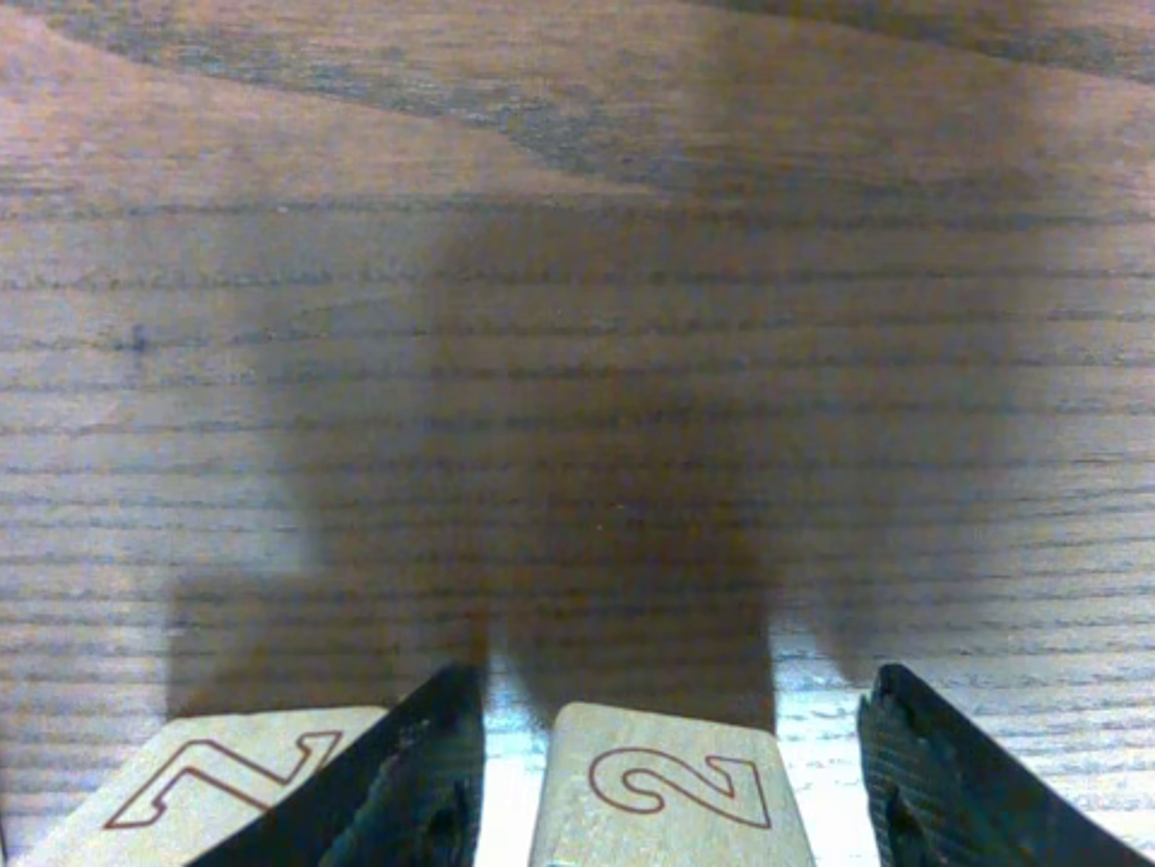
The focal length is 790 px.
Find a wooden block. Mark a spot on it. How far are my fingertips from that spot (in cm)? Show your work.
Where the fingertips would meet: pixel (660, 711), depth ≈ 9.5 cm
Wooden block: pixel (670, 793), depth ≈ 8.6 cm
Forward = object depth − fingertip depth = 8.6 − 9.5 = -0.9 cm
Right of the fingertips ≈ 0.1 cm
Down from the fingertips ≈ 0.6 cm
Distance = √(forward² + right² + down²) = √((-0.9)² + 0.1² + 0.6²) = 1.1 cm
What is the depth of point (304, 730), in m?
0.095
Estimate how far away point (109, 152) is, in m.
0.086
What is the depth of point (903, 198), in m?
0.092
